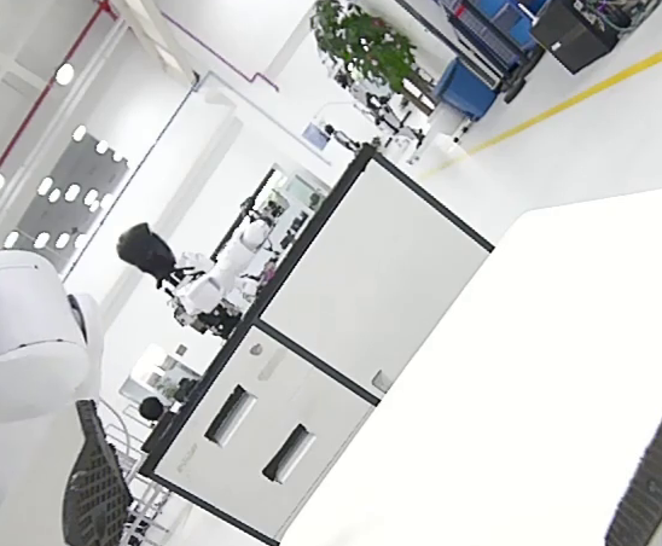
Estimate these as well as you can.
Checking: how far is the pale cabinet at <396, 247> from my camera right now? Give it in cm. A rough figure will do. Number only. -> 104
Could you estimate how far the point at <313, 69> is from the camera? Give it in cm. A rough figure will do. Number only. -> 565
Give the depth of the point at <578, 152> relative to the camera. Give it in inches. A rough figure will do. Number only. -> 117
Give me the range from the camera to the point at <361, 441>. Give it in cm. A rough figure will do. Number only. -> 78
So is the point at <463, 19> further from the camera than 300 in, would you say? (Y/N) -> N
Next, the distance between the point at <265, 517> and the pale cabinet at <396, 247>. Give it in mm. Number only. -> 572
